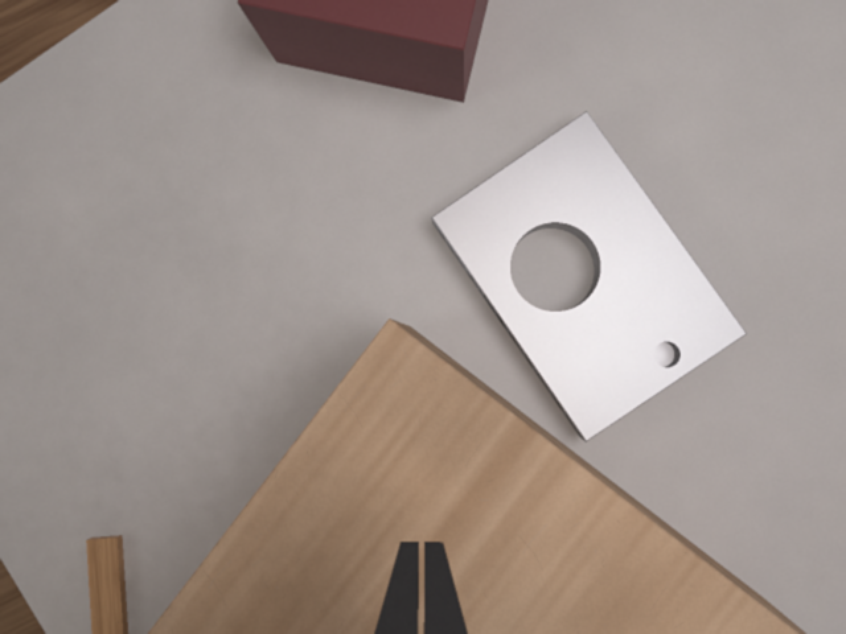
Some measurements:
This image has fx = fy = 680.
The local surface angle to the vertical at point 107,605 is 90 deg.
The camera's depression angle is 86 deg.
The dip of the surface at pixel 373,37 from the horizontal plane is 89 deg.
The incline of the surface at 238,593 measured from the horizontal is 0 deg.
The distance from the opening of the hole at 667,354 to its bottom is 7 millimetres.
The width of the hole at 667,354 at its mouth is 10 millimetres.
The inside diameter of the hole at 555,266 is 33 millimetres.
